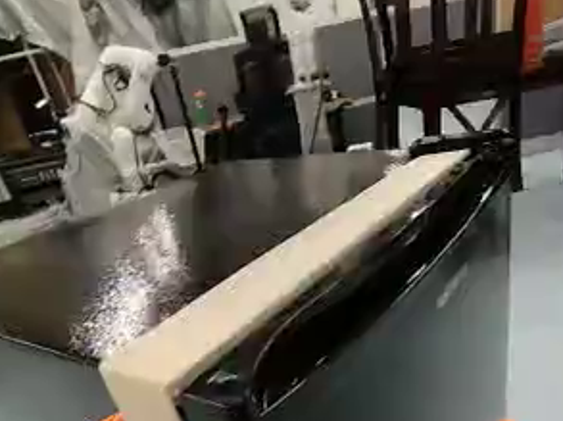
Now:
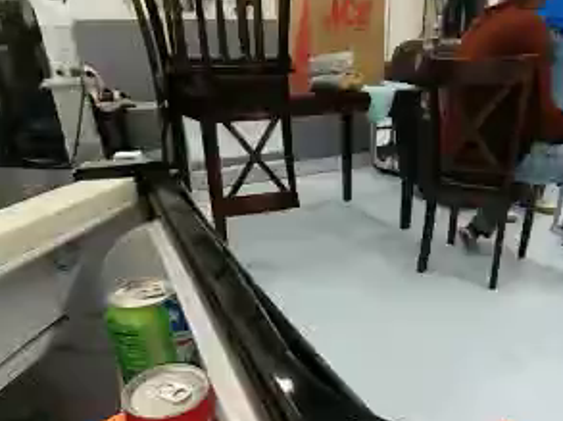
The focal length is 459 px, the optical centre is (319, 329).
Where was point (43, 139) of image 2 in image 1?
[274, 142]
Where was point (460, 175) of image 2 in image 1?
out of view
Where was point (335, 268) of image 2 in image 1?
[561, 256]
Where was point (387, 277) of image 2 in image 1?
out of view
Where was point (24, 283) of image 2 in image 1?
hidden
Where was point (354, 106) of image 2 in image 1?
out of view
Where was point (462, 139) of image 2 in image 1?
out of view
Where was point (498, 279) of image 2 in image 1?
out of view
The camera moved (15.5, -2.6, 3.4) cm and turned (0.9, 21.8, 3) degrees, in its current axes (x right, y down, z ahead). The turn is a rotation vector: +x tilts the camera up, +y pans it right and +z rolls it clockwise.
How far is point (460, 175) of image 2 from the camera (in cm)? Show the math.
Same point in image 1: out of view, so can't triangulate
Estimated depth ≈ 200.0 cm
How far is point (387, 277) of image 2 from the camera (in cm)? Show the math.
Same point in image 1: out of view, so can't triangulate
Estimated depth ≈ 223.2 cm
